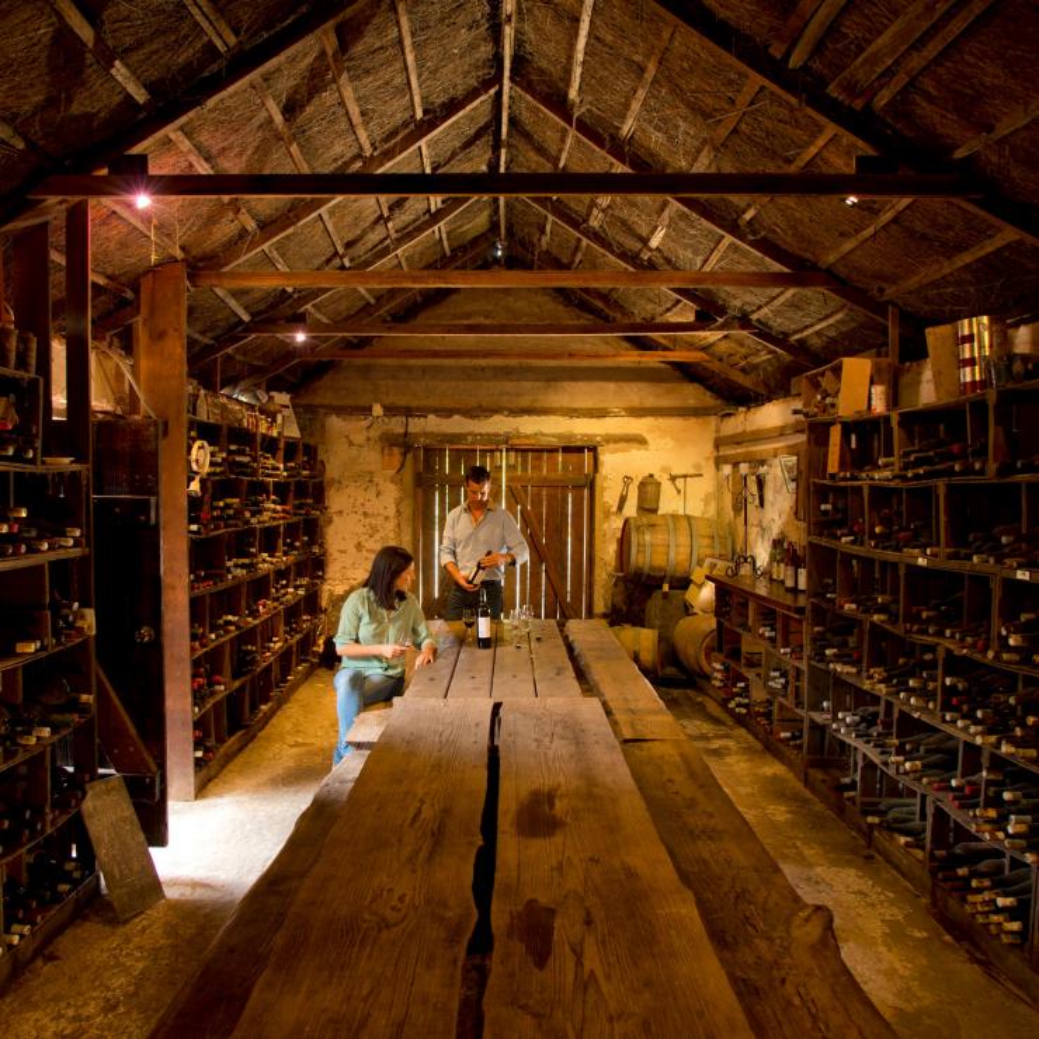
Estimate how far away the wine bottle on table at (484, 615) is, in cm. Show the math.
Opposite edges: (482, 584), (484, 648)
True span ≈ 36.6 cm
Apparent span = √((484 - 482)² + (648 - 584)²) = 64 px
Focal length ≈ 850 px
Depth = focal length · true span / apparent span = 850 · 36.6 / 64 = 486.1 cm
